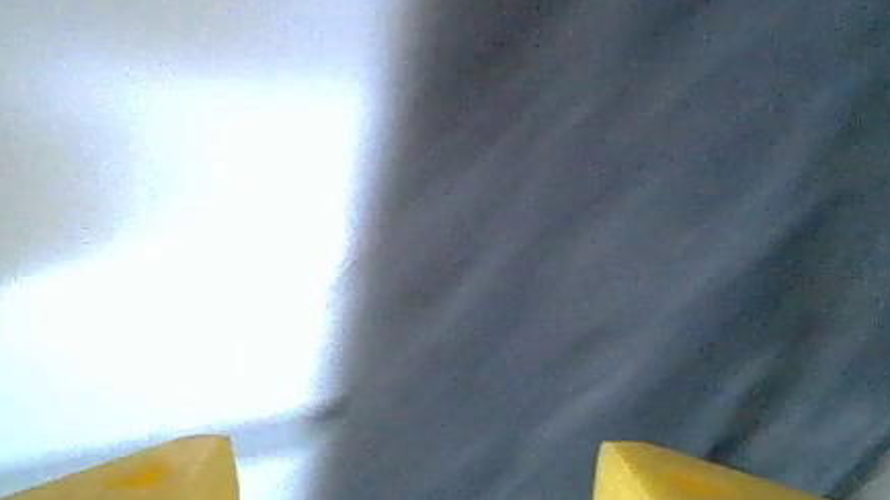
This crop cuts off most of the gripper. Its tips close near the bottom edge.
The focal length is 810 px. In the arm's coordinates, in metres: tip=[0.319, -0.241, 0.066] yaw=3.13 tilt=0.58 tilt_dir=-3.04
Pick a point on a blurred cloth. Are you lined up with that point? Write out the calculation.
Blurred cloth: pixel (716, 97)
Where the gripper would land: (261, 309)
Gap right in the picture ≈ 0.095 m
Gap up in the picture ≈ 0.021 m
Picture right, in the arm's axes = (cos(yaw), sin(yaw)) = (cos(3.13), sin(3.13)) = (-1.000, 0.012)
Picture up, in the arm's axes = (-sin(yaw), cos(yaw)) = (-0.012, -1.000)
Move = gap right * picture right + gap up * picture up = 0.095 * (-1.000, 0.012) + 0.021 * (-0.012, -1.000) = (-0.095, -0.020) m
New position = tip + move = (0.319, -0.241) + (-0.095, -0.020) = (0.224, -0.261) m
Distance to move = sqrt((-0.095)^2 + (-0.020)^2) = 0.097 m
Lined up (within 0.02 m)? 0.097 >= 0.02, so no
